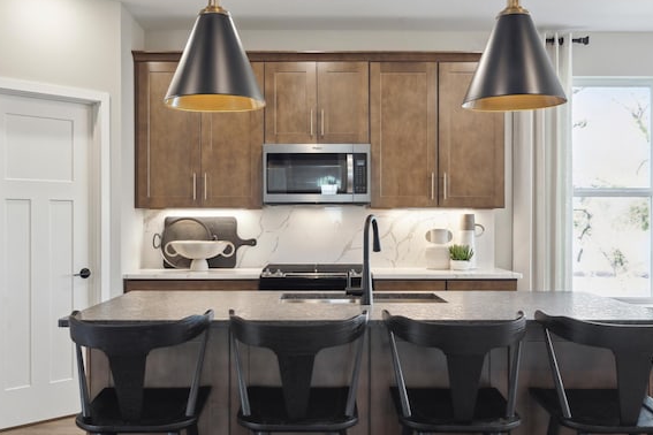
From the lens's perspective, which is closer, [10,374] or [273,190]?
[10,374]

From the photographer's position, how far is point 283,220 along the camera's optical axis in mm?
4851

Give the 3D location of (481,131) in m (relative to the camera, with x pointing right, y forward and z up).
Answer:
(1.10, 4.54, 0.61)

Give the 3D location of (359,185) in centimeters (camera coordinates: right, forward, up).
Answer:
(23, 449, 22)

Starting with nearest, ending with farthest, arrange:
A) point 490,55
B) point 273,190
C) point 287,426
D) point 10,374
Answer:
point 287,426 → point 490,55 → point 10,374 → point 273,190

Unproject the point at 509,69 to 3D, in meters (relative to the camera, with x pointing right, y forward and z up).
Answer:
(0.67, 2.34, 0.54)

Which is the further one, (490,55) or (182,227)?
(182,227)

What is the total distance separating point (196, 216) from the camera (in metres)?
4.80

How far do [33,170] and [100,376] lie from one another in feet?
6.33

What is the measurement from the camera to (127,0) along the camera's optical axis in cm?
414

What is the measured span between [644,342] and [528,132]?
116 inches

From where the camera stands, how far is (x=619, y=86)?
16.2 ft

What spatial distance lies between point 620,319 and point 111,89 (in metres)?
3.25

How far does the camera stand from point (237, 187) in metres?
4.52

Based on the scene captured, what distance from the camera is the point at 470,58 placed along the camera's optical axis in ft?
14.9

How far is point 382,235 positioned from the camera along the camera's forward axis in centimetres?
487

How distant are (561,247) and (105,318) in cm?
349

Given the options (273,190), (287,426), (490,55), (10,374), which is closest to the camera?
(287,426)

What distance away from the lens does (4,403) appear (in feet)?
12.2

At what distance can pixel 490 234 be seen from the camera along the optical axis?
4.88 metres

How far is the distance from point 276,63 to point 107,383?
8.98 feet

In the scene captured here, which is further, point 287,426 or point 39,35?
point 39,35

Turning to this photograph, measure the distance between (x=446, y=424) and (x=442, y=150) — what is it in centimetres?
278
